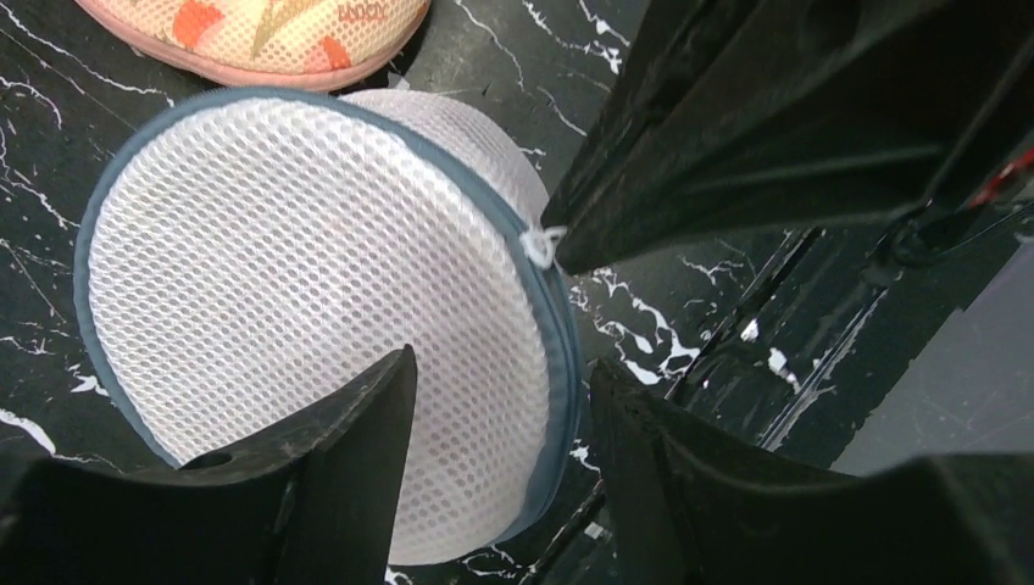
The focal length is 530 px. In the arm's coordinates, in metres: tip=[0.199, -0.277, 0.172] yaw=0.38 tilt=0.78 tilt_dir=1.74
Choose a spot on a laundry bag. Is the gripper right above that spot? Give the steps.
Laundry bag: pixel (310, 234)
Where the gripper would land: (500, 363)
Offset right in the image ≈ -0.051 m
Offset up in the image ≈ 0.036 m
Image right, in the arm's axes = (cos(yaw), sin(yaw)) = (cos(0.38), sin(0.38)) = (0.929, 0.371)
Image up, in the arm's axes = (-sin(yaw), cos(yaw)) = (-0.371, 0.929)
Move = offset right × image right + offset up × image up = -0.051 × (0.929, 0.371) + 0.036 × (-0.371, 0.929) = (-0.061, 0.015) m
Target = tip + move = (0.199, -0.277) + (-0.061, 0.015) = (0.138, -0.262) m
Distance to move = √((-0.061)² + 0.015²) = 0.063 m
Lined up (within 0.02 m)? 0.063 ≥ 0.02, so no
